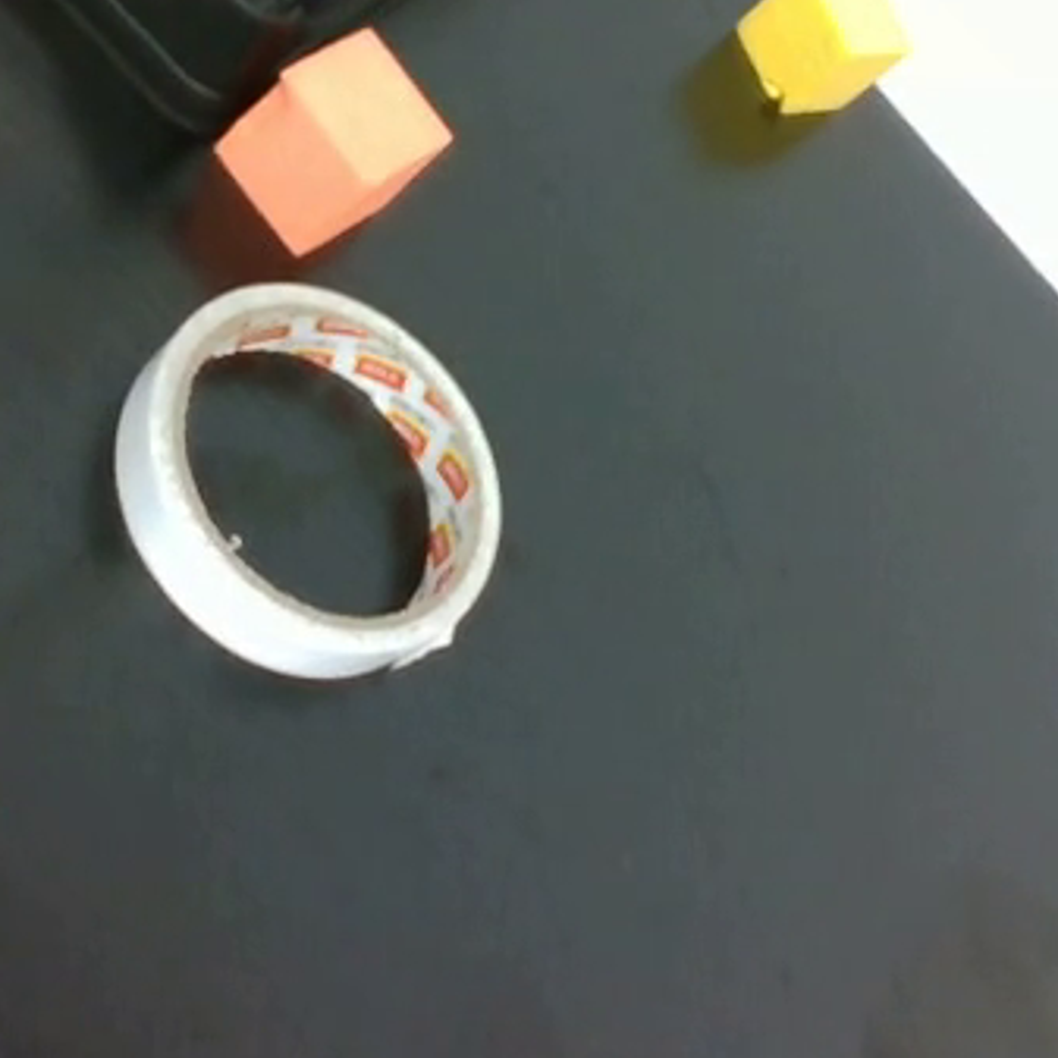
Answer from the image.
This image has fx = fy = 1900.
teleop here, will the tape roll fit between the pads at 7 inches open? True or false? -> True
